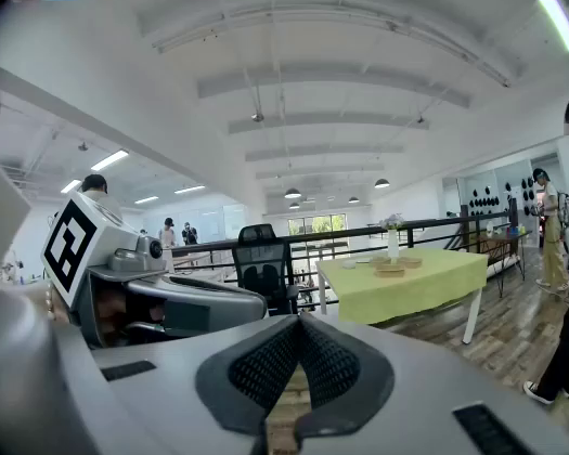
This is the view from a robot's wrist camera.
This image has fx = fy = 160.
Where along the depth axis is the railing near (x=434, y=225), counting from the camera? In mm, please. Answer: about 1535 mm
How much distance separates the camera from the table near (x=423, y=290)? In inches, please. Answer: about 25.9 in
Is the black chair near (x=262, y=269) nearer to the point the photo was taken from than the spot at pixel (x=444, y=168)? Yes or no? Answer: yes
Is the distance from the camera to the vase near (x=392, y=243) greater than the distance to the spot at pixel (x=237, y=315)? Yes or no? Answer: yes
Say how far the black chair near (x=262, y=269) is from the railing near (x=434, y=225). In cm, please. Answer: about 206.4 cm
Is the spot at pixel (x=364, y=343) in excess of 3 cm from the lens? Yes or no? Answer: yes
